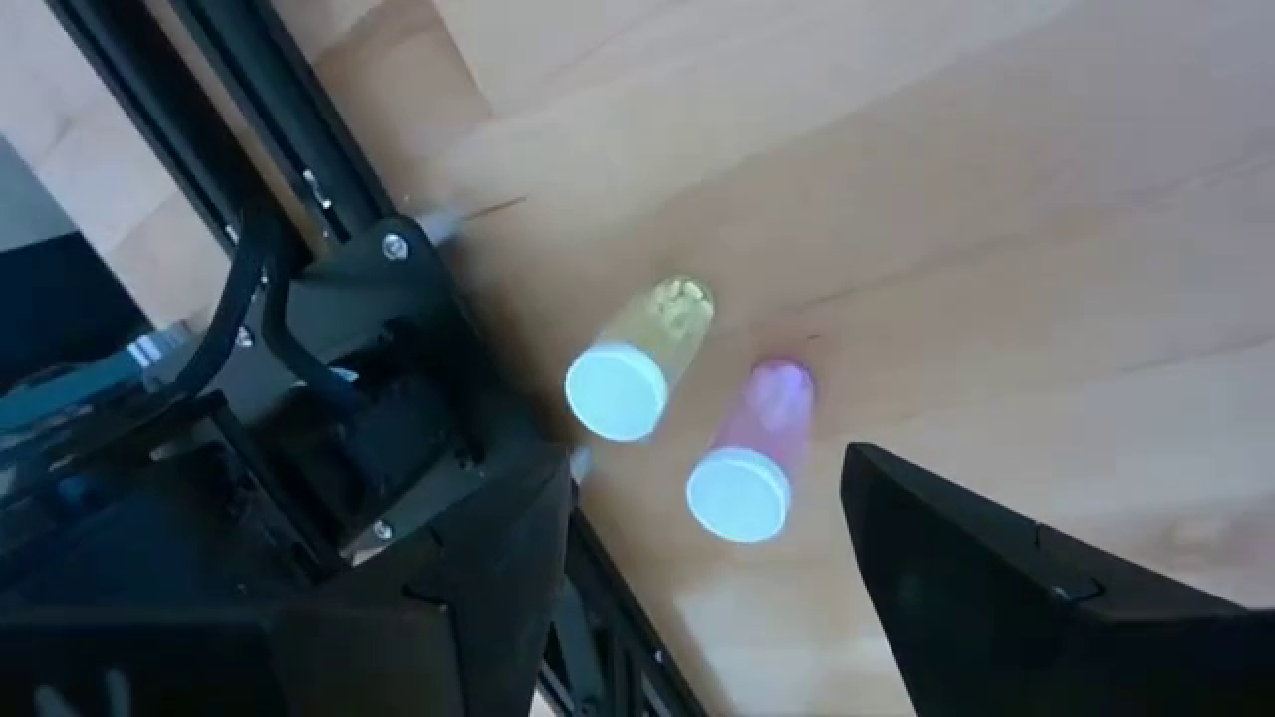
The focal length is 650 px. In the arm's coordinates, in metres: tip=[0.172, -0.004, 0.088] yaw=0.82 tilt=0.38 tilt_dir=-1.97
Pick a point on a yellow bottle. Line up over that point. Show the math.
Yellow bottle: at (642, 359)
Going straight down, the gripper lands at: (797, 278)
Offset right in the picture ≈ -0.030 m
Offset up in the picture ≈ -0.006 m
Picture right, in the arm's axes = (cos(yaw), sin(yaw)) = (cos(0.82), sin(0.82)) = (0.682, 0.731)
Picture up, in the arm's axes = (-sin(yaw), cos(yaw)) = (-0.731, 0.682)
Move = offset right * picture right + offset up * picture up = -0.030 * (0.682, 0.731) + (-0.006) * (-0.731, 0.682) = (-0.016, -0.026) m
Goal = tip + move = (0.172, -0.004) + (-0.016, -0.026) = (0.156, -0.030) m
Distance to move = sqrt((-0.016)^2 + (-0.026)^2) = 0.031 m
Lined up to begin with (within 0.02 m)? 0.031 >= 0.02, so no
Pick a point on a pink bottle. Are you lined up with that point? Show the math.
Pink bottle: at (754, 457)
Going straight down, the gripper lands at: (797, 278)
Offset right in the picture ≈ 0.000 m
Offset up in the picture ≈ -0.030 m
Picture right, in the arm's axes = (cos(yaw), sin(yaw)) = (cos(0.82), sin(0.82)) = (0.682, 0.731)
Picture up, in the arm's axes = (-sin(yaw), cos(yaw)) = (-0.731, 0.682)
Move = offset right * picture right + offset up * picture up = 0.000 * (0.682, 0.731) + (-0.030) * (-0.731, 0.682) = (0.022, -0.020) m
Goal = tip + move = (0.172, -0.004) + (0.022, -0.020) = (0.194, -0.024) m
Distance to move = sqrt(0.022^2 + (-0.020)^2) = 0.030 m
Lined up (within 0.02 m)? 0.030 >= 0.02, so no
